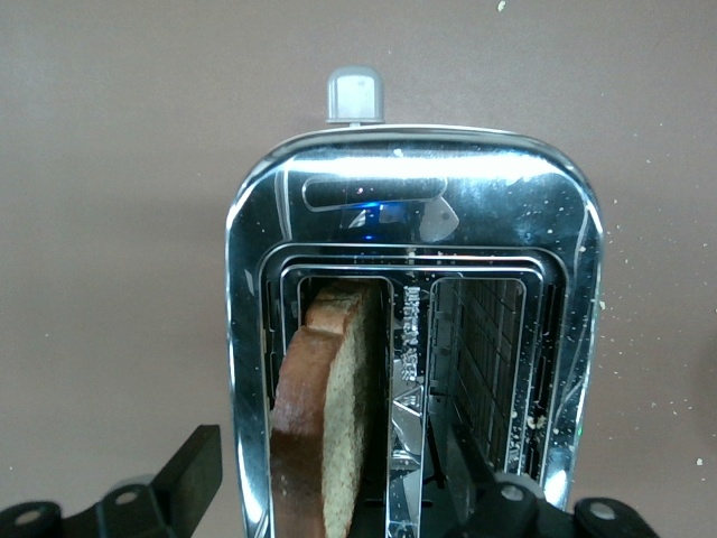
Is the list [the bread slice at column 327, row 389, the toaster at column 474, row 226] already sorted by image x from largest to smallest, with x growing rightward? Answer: no
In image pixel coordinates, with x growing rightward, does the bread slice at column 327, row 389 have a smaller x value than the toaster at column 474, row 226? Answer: yes
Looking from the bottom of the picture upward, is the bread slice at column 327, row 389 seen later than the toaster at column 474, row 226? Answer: no
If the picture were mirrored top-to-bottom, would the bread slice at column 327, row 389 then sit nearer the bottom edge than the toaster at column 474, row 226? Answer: no
